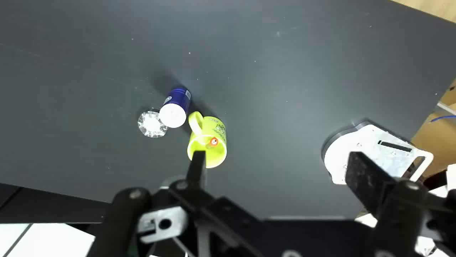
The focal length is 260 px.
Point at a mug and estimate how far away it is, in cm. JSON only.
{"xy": [208, 136], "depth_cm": 59.9}
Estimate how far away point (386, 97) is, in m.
0.632
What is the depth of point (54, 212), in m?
1.033
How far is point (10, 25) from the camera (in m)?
0.532
